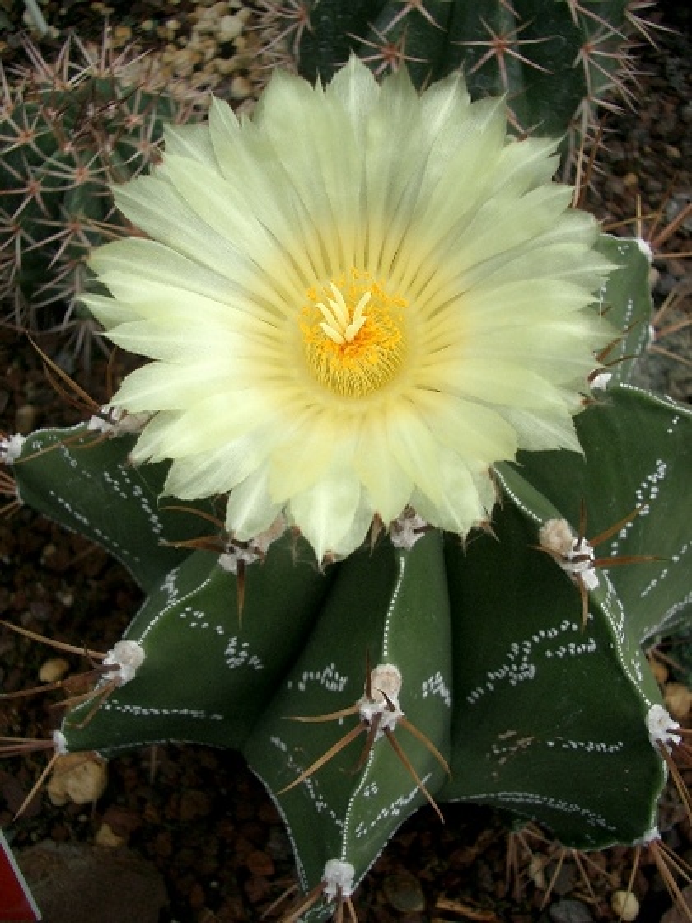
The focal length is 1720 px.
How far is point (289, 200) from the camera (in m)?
0.28
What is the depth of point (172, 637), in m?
0.30
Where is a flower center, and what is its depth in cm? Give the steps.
Position in the image: (353, 335)
Edge pixels: (351, 269), (356, 396)
Apparent size = sqrt((356 - 351)^2 + (396 - 269)^2) = 127 px
Physical size ≈ 2.1 cm
Depth = focal length * physical size / apparent size = 1720 * 2.1 / 127 = 28.4 cm
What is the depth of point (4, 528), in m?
0.43
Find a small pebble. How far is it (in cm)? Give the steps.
Position in the image: (78, 778)
Edge pixels: (48, 791), (106, 767)
Apparent size = sqrt((106 - 48)^2 + (791 - 767)^2) = 63 px
Physical size ≈ 1.4 cm
Depth = focal length * physical size / apparent size = 1720 * 1.4 / 63 = 38.2 cm
